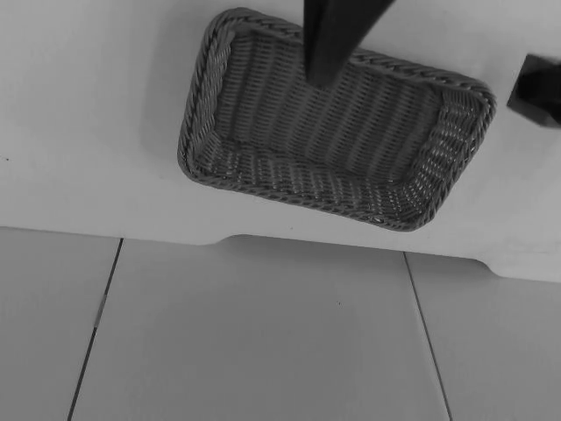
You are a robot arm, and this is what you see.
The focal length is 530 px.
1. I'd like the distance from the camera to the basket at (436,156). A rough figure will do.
Looks like 603 mm.
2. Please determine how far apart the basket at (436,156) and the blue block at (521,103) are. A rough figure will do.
Just about 144 mm.
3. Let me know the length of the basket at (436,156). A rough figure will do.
I make the basket at (436,156) about 303 mm.
